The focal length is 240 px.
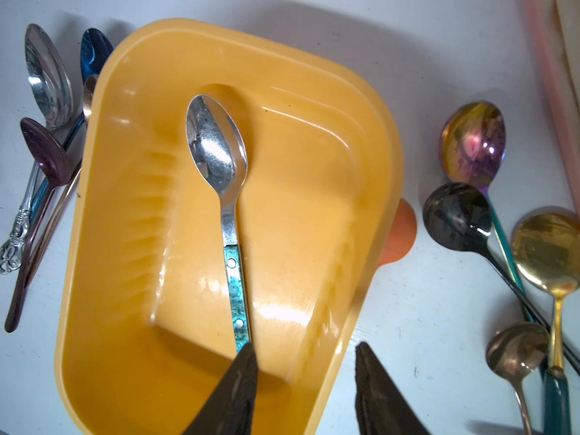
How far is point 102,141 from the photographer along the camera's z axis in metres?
0.139

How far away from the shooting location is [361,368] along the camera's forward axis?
0.291ft

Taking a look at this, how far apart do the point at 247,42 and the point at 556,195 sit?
0.675ft

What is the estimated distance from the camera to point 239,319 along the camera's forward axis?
0.192m

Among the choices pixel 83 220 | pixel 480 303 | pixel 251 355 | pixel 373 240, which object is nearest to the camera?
pixel 251 355

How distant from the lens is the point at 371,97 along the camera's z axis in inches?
4.11

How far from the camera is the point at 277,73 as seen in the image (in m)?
0.125

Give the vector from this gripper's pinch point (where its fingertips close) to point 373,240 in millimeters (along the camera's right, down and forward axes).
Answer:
(35, -40, 18)

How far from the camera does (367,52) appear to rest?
0.529 ft

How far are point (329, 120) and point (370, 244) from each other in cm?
8.8

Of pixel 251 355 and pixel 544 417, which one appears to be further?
pixel 544 417

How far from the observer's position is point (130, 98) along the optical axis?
14.2cm

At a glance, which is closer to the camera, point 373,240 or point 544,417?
point 373,240

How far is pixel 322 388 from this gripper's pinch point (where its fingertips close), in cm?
4.8

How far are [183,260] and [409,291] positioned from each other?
179 millimetres

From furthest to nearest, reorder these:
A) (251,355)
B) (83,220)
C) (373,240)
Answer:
1. (83,220)
2. (373,240)
3. (251,355)

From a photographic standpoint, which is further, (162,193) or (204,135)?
(162,193)

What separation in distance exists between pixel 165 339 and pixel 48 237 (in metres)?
0.138

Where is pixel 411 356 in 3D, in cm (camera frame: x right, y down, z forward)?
(9.3, 9.8, 18.2)

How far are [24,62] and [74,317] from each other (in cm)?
20.4

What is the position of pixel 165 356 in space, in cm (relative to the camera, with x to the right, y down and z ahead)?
(-10.5, 11.0, 21.3)

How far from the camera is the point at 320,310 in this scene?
187 millimetres

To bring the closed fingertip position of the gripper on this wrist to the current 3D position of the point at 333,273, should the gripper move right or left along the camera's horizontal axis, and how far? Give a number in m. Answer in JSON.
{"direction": "right", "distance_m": 0.028}

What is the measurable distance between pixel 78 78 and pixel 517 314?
0.372 m

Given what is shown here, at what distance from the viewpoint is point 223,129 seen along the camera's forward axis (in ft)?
0.525

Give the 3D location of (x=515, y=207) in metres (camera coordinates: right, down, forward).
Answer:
(0.151, -0.006, 0.156)

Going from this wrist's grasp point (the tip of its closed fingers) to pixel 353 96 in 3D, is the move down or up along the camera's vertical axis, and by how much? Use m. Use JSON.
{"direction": "up", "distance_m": 0.101}
